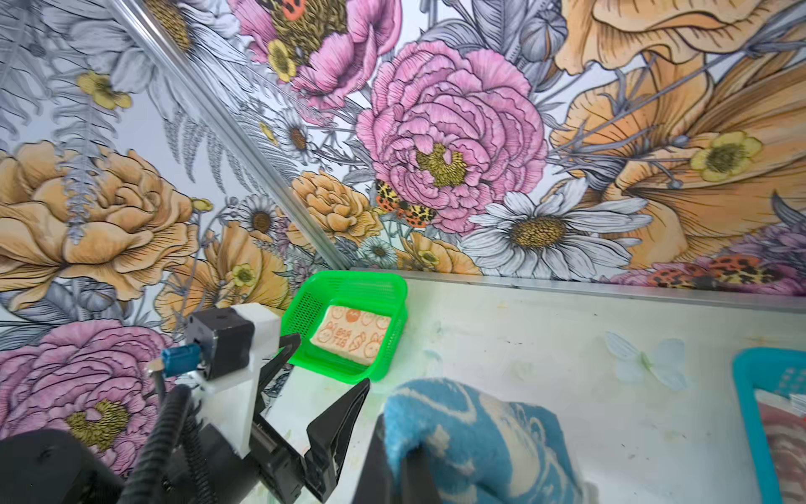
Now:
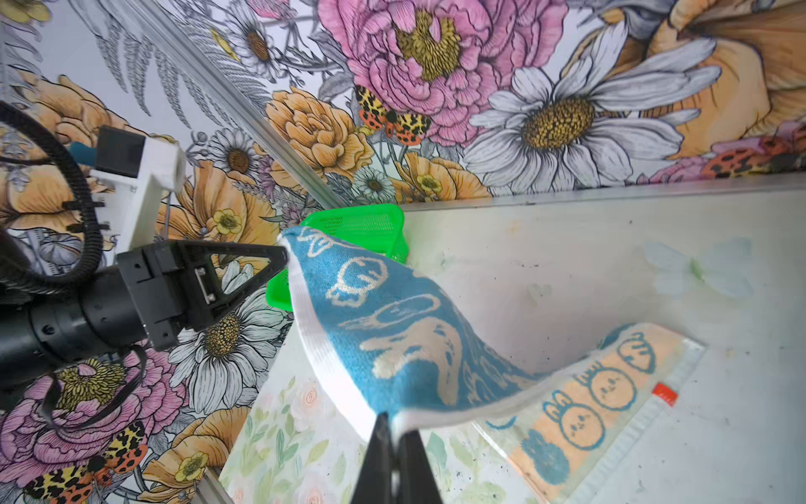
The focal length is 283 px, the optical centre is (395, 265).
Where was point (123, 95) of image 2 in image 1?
[176, 165]
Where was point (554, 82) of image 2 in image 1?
[536, 204]
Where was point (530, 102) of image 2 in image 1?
[517, 214]
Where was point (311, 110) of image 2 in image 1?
[334, 189]
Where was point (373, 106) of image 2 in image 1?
[389, 195]
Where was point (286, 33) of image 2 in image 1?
[325, 136]
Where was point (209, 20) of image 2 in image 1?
[260, 116]
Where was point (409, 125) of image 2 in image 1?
[418, 213]
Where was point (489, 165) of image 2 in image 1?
[482, 252]
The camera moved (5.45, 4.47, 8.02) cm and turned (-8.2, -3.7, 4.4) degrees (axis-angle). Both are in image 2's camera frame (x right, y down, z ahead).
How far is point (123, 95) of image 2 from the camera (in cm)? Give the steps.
In image 1: (176, 165)
Lens distortion: small, but non-square pixels can throw off triangulation
Depth ≈ 52.8 cm
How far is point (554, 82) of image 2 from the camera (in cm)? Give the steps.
In image 1: (536, 204)
Lens distortion: small, but non-square pixels can throw off triangulation
Depth ≈ 39.5 cm
